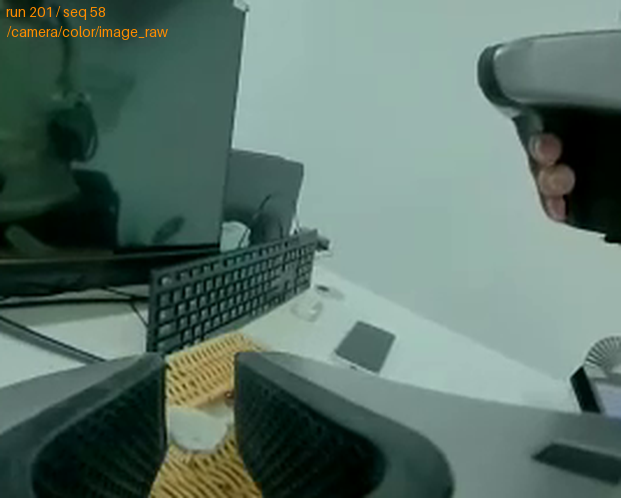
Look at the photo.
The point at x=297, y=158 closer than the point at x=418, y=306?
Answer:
No.
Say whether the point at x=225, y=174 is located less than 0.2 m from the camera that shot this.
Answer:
No.
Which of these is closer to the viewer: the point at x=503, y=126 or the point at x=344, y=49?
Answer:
point at x=503, y=126
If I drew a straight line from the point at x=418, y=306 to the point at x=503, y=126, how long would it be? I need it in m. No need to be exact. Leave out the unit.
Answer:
0.8
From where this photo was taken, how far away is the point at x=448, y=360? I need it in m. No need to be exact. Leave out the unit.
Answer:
0.6
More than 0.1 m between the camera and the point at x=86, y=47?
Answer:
Yes.
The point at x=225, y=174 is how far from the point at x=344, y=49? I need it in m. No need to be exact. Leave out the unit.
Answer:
1.5
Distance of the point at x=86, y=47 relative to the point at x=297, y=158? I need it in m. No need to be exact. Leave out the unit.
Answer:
1.6
